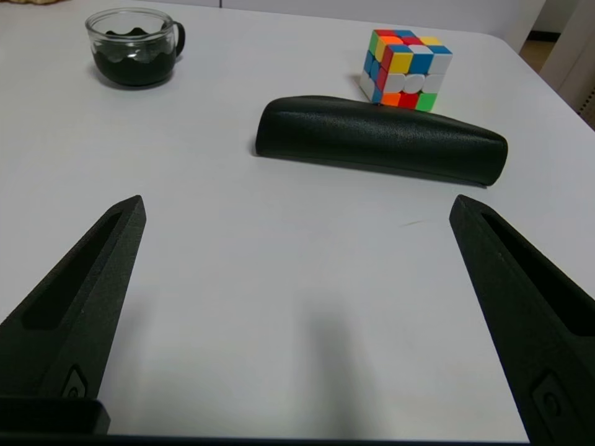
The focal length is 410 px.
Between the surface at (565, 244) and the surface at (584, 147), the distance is 15.9 cm.
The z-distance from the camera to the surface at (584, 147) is 39.5 cm.
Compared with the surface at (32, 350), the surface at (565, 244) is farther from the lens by 22.0 cm.
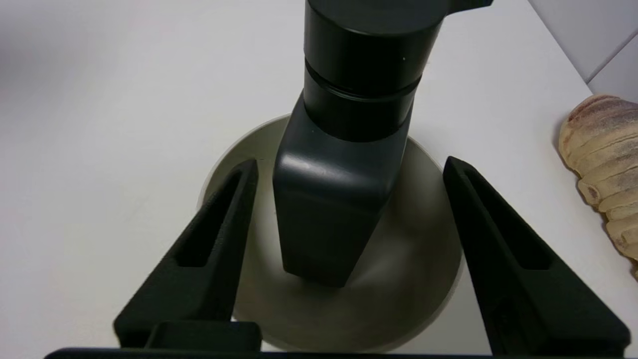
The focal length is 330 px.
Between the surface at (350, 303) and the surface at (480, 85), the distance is 25.8 cm.
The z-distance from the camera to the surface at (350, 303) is 18.9 cm.
